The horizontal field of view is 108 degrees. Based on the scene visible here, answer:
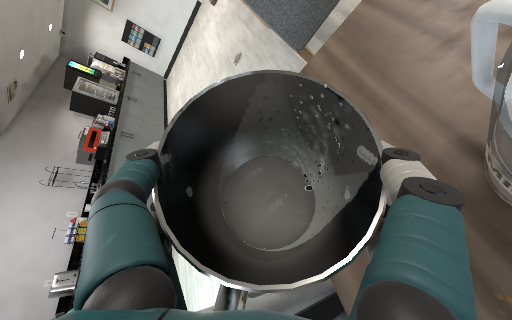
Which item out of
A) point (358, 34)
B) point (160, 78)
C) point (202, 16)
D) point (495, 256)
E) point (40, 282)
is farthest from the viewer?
point (160, 78)

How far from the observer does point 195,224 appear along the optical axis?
0.430 ft

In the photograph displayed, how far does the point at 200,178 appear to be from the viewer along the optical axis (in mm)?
169

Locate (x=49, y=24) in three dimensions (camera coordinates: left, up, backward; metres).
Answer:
(3.483, 2.285, -3.138)

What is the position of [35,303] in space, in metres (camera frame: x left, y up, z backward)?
(2.281, -1.484, -1.924)

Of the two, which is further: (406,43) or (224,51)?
(224,51)

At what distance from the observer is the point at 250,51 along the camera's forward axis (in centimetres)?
212.5

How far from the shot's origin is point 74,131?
128.19 inches

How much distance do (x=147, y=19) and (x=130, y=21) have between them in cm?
34.2

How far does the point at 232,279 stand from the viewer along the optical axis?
0.09 m

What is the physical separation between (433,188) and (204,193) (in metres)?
0.16

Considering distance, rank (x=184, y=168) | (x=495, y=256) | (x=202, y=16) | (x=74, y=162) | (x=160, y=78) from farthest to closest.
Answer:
(x=160, y=78) > (x=202, y=16) > (x=74, y=162) > (x=495, y=256) > (x=184, y=168)

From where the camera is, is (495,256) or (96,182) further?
(96,182)

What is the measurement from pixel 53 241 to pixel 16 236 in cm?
32.2

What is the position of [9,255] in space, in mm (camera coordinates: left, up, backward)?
(2662, -1031, -2009)

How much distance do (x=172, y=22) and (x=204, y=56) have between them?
1.92 m

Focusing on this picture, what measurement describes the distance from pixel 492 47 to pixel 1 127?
440.5 cm

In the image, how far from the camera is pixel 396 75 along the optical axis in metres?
0.30

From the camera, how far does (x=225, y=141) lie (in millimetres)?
186

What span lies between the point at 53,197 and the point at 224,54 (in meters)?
3.06

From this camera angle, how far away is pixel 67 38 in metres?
3.91

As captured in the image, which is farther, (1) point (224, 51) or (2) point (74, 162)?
(2) point (74, 162)

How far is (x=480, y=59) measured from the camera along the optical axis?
0.16m
